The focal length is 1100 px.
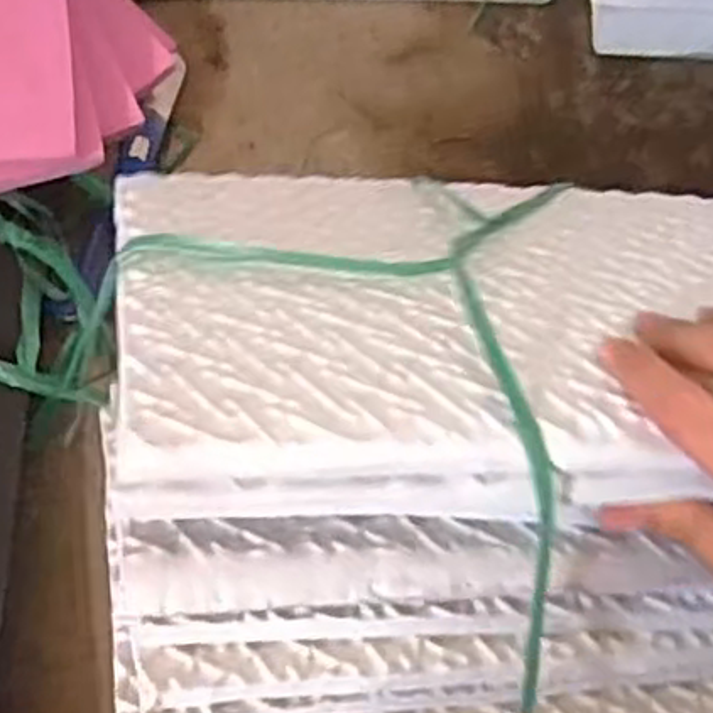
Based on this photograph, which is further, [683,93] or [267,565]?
[683,93]

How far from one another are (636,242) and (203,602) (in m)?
0.219

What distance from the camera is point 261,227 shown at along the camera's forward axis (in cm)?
40.2

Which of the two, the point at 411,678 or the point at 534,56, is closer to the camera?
the point at 411,678

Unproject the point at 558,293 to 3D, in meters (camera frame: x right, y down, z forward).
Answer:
(0.069, -0.022, 0.385)

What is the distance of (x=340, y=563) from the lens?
0.333 m

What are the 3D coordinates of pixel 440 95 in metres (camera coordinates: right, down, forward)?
(0.050, -0.157, 0.656)

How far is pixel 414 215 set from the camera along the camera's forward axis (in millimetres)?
426

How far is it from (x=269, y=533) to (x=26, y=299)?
0.857ft

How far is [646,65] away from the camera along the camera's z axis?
0.680 metres

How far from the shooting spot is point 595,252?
0.418 m

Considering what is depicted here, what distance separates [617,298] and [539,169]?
0.936 ft

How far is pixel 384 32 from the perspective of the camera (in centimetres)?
66.2

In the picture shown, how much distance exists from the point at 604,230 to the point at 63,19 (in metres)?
0.303

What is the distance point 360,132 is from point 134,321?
0.336 meters

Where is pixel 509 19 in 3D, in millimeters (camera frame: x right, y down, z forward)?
(95, -210, 677)

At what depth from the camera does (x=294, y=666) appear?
0.343 metres

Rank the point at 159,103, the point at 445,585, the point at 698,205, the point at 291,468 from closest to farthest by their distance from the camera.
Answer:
1. the point at 291,468
2. the point at 445,585
3. the point at 698,205
4. the point at 159,103

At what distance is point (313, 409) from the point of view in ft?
1.028

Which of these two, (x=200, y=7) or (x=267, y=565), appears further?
(x=200, y=7)

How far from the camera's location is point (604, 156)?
0.671 m

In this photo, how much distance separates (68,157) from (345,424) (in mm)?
297

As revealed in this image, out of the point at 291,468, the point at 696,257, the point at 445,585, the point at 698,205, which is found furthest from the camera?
the point at 698,205
